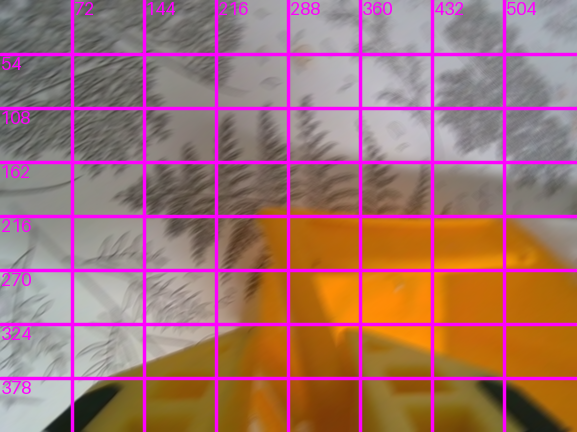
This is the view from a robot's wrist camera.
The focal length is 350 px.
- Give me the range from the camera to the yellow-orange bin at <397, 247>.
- About 12.3 cm.
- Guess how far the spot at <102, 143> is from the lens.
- About 12.8 cm.
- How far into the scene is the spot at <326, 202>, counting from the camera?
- About 16.2 cm.
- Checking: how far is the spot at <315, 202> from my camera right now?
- About 15.9 cm.
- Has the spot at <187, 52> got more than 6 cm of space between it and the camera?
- Yes.
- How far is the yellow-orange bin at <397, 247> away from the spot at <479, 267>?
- About 3.5 cm.
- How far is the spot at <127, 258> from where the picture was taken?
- About 13.0 cm.
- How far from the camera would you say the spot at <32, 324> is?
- About 11.9 cm.
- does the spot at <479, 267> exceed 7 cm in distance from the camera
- Yes.
